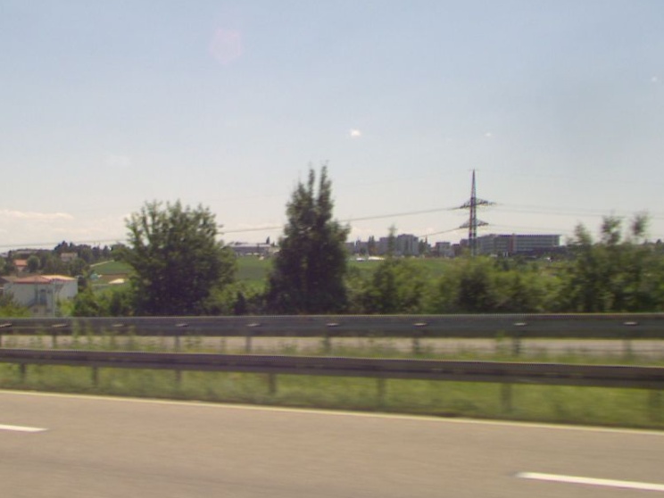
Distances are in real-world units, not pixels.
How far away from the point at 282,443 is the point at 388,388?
583 centimetres

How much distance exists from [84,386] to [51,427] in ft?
18.4

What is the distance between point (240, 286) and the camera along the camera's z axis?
3687 cm

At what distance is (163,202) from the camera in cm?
4003

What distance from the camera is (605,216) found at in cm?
3300

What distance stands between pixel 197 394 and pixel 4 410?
3.39 m

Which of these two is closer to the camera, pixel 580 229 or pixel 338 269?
pixel 580 229

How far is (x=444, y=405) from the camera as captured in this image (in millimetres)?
13491

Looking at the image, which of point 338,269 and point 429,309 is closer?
point 429,309

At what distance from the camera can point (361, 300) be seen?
1408 inches

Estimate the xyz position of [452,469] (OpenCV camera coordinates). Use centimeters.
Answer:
(115, 207, 870)

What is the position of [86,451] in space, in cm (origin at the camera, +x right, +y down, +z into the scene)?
(-270, 213, 927)

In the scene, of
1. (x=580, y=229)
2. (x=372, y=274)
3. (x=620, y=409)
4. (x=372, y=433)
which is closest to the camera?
(x=372, y=433)

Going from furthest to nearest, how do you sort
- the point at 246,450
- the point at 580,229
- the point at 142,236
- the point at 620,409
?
1. the point at 142,236
2. the point at 580,229
3. the point at 620,409
4. the point at 246,450

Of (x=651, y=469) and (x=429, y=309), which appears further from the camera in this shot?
(x=429, y=309)

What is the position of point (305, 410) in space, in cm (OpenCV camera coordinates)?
(-43, 240, 1348)

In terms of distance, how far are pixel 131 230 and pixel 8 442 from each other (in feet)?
100

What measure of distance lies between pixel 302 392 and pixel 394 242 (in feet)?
69.3

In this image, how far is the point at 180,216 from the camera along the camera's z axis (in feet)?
129

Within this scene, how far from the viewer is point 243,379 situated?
17.6m

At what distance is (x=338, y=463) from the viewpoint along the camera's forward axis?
8.87 m

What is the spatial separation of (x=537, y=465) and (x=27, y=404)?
28.3 ft

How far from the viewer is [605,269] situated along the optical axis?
108 feet
